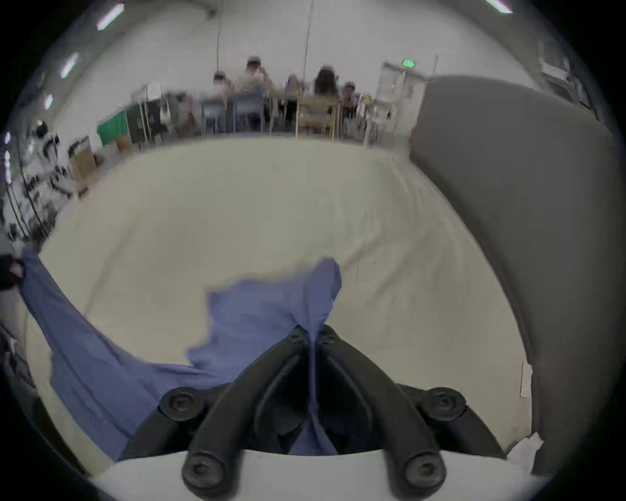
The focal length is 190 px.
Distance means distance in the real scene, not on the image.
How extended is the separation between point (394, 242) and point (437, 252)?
0.114 meters

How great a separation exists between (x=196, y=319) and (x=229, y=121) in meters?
3.704

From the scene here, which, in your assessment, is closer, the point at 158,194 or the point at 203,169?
the point at 158,194

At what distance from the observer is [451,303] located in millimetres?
276

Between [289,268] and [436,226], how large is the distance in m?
0.411

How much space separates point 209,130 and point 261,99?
1.622 m

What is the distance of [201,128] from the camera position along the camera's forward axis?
307.9cm

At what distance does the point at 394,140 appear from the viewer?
399.7 cm

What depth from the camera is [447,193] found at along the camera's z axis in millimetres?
571

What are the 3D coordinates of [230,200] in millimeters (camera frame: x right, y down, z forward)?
(-213, -129, 436)

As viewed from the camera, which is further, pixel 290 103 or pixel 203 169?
pixel 290 103

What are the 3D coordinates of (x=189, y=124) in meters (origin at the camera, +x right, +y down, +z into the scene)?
(-2.587, -2.666, 2.735)

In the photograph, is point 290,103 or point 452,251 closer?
point 452,251

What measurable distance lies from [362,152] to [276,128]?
3284 millimetres

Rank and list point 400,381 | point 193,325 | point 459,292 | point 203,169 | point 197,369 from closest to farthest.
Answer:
point 197,369
point 400,381
point 193,325
point 459,292
point 203,169

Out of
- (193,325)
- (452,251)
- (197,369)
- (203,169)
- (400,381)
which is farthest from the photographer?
(203,169)

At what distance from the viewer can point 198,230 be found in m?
0.356

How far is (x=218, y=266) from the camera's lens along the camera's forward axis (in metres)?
0.299

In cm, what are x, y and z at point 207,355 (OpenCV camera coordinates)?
(-10.9, 10.8, 15.3)

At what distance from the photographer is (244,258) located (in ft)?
1.036

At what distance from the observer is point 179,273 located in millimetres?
280

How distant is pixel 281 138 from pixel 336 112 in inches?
78.88

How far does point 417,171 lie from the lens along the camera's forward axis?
2.422 feet
